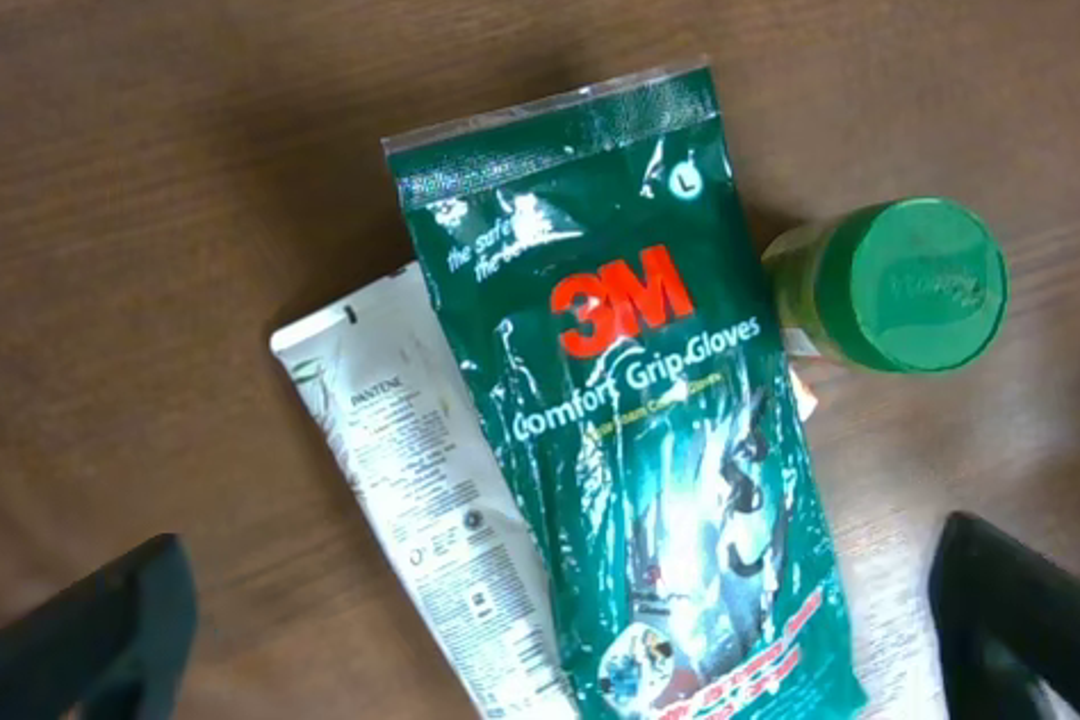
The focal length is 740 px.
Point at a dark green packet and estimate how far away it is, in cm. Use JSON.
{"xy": [595, 279], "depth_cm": 27.4}
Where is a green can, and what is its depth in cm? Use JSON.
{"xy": [889, 276], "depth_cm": 26.8}
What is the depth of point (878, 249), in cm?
26.7
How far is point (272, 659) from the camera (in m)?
0.31
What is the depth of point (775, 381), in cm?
30.7
